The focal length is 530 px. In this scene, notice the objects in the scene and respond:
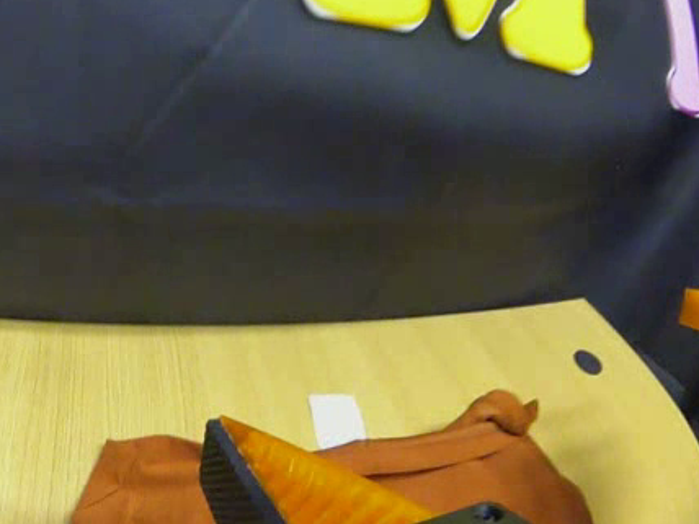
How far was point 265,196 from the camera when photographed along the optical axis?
0.970 ft

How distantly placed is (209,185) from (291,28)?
105 millimetres

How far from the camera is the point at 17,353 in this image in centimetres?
26.9

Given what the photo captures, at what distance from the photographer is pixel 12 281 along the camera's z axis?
0.27 m

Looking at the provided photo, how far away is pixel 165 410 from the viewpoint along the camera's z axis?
279 mm

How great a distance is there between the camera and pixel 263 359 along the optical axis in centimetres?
35.2

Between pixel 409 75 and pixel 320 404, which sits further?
pixel 320 404

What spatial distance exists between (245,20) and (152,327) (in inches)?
9.24

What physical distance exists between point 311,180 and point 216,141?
0.217 feet

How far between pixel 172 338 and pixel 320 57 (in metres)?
0.22

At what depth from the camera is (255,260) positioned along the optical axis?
0.33 m

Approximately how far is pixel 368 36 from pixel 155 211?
0.16 meters

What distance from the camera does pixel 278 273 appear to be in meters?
0.35

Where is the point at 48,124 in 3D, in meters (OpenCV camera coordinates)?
(-0.139, -0.076, 0.209)

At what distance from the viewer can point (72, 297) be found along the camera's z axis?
296mm

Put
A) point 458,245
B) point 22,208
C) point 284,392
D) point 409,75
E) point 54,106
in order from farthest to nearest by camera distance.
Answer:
point 458,245 → point 284,392 → point 409,75 → point 22,208 → point 54,106

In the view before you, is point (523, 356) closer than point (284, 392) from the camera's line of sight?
No

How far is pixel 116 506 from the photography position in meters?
0.21

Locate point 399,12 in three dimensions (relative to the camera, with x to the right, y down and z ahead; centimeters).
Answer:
(4.0, -14.1, 25.0)

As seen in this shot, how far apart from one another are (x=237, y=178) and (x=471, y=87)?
6.30 inches

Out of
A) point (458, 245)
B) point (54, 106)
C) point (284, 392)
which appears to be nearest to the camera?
point (54, 106)

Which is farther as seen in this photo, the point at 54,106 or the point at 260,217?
the point at 260,217

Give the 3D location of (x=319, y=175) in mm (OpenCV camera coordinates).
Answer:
(-16, -56, 301)
